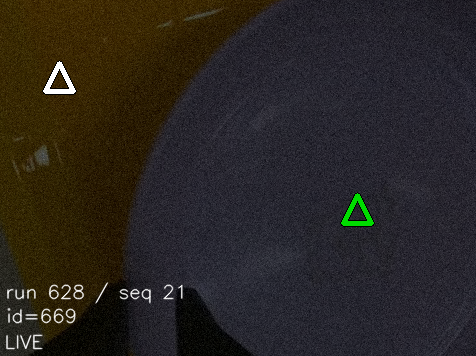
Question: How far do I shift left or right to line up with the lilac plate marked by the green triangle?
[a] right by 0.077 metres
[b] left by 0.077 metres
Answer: a

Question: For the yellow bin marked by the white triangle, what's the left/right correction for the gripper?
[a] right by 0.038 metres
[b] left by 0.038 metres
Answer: b

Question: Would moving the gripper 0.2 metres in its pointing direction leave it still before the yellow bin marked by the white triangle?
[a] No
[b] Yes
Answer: a

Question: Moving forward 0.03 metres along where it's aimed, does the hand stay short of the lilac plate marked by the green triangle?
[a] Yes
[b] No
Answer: a

